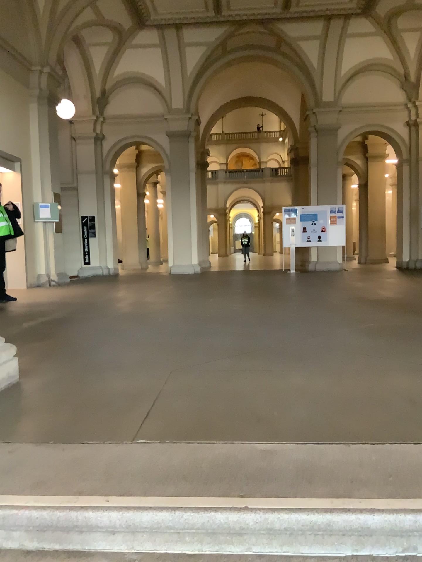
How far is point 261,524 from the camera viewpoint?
130 cm

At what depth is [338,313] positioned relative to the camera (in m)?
4.56

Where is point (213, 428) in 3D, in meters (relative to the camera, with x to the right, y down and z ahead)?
(0.01, 0.60, 1.84)

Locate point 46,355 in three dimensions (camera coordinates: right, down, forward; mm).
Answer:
(-1105, 545, 3158)

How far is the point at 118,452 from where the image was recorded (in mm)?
1634

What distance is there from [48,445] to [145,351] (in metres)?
1.56

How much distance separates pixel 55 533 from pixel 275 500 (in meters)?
0.65

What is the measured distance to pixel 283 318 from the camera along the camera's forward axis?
441 centimetres

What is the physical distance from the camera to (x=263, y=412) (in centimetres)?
201

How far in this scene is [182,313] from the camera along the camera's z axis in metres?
4.82

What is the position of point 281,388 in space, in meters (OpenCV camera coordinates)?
(0.36, 0.57, 2.35)

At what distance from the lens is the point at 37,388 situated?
7.93 feet

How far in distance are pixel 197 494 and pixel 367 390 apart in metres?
1.20

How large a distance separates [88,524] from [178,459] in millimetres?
352

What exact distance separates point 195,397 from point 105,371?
2.44 feet

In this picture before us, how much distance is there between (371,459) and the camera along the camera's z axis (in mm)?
1552

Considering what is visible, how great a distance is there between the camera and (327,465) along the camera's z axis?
1.52 m
